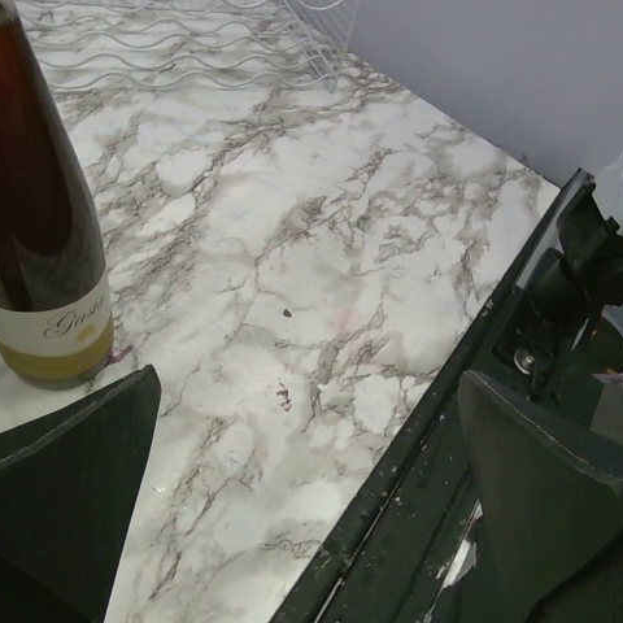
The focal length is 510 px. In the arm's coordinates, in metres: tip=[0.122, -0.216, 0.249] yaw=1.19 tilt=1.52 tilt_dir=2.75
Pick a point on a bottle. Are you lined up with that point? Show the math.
Bottle: at (20, 214)
Spot straight below the gripper: (223, 557)
Gap right in the picture ≈ -0.128 m
Gap up in the picture ≈ 0.107 m
Picture right, in the arm's axes = (cos(yaw), sin(yaw)) = (cos(1.19), sin(1.19)) = (0.372, 0.928)
Picture up, in the arm's axes = (-sin(yaw), cos(yaw)) = (-0.928, 0.372)
Move = gap right * picture right + gap up * picture up = -0.128 * (0.372, 0.928) + 0.107 * (-0.928, 0.372) = (-0.147, -0.079) m
New position = tip + move = (0.122, -0.216) + (-0.147, -0.079) = (-0.025, -0.295) m
Distance to move = sqrt((-0.147)^2 + (-0.079)^2) = 0.167 m
Lined up (within 0.02 m)? 0.167 >= 0.02, so no
